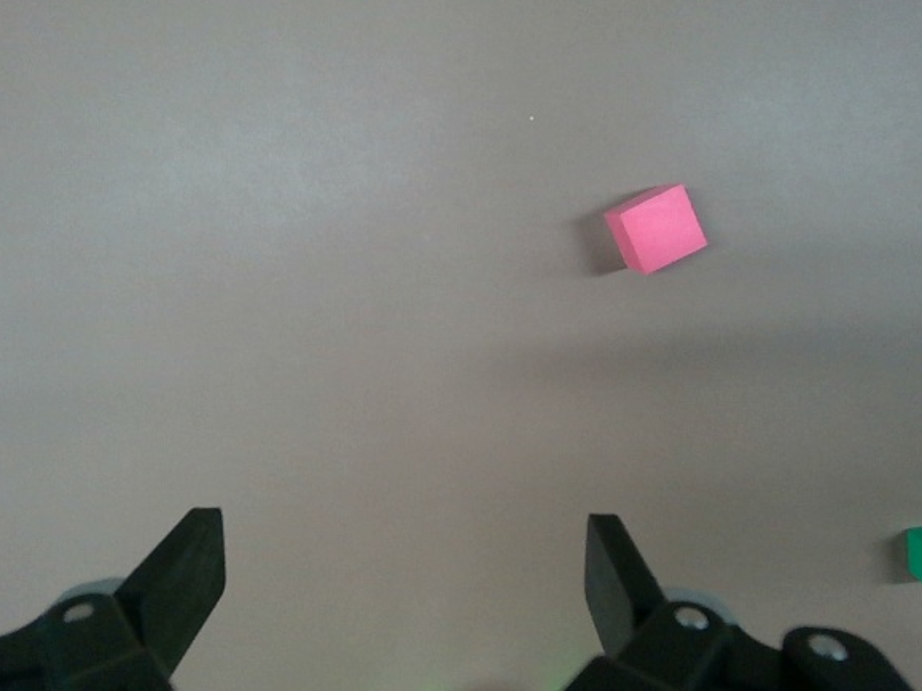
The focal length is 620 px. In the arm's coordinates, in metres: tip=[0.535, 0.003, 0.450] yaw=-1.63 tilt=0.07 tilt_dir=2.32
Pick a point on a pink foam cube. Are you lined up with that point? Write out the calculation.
Pink foam cube: pixel (656, 230)
Going straight down, the gripper lands at: (455, 316)
Error right in the image ~ 0.178 m
Error up in the image ~ 0.082 m
Image right, in the arm's axes = (cos(yaw), sin(yaw)) = (cos(-1.63), sin(-1.63)) = (-0.059, -0.998)
Image up, in the arm's axes = (-sin(yaw), cos(yaw)) = (0.998, -0.059)
Move = error right * image right + error up * image up = 0.178 * (-0.059, -0.998) + 0.082 * (0.998, -0.059) = (0.071, -0.182) m
Target = tip + move = (0.535, 0.003) + (0.071, -0.182) = (0.606, -0.179) m
Length of the move = sqrt(0.071**2 + (-0.182)**2) = 0.195 m
Lined up (within 0.02 m)? 0.195 >= 0.02, so no
